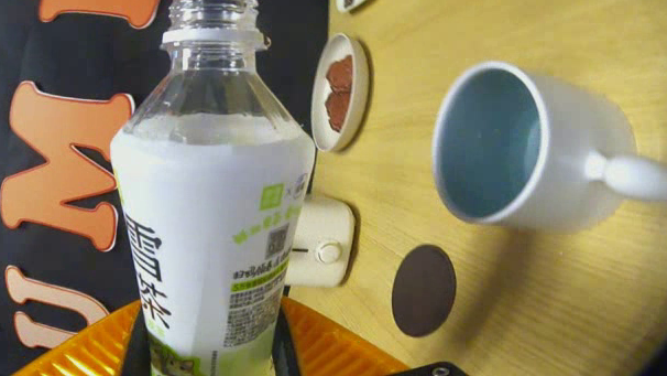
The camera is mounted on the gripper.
Between the dark round coaster at pixel x=423, y=290 and the uncapped bottle at pixel x=212, y=204, the lens is nearest to the uncapped bottle.
As far as I can tell, the spot at pixel x=53, y=140 is 0.557 metres from the camera.
From the lens, the spot at pixel x=443, y=211 is about 0.365 metres away.
The spot at pixel x=17, y=156 lies at roughly 0.541 metres from the camera.
